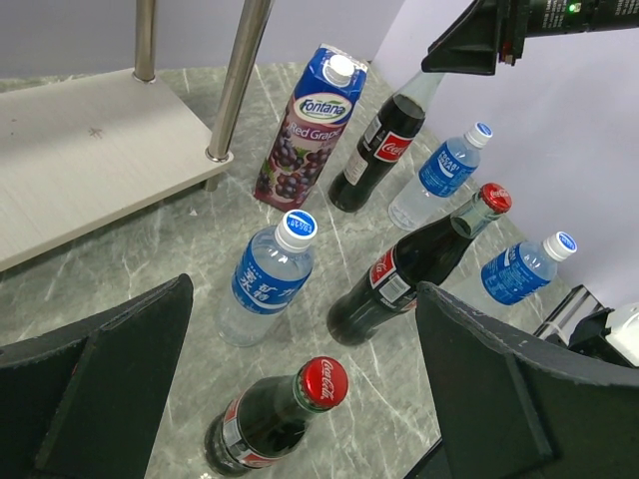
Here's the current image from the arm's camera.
If the Pocari Sweat bottle at <274, 268> were pushed straight away from the cola bottle at <429, 253>, which way would it move from the camera's view, left or right? -> left
If the aim is to nudge the Pocari Sweat bottle at <274, 268> so it ends up nearer the cola bottle at <429, 253>, should the gripper contact the Pocari Sweat bottle at <274, 268> on its right or left side from the camera's perspective? -> left
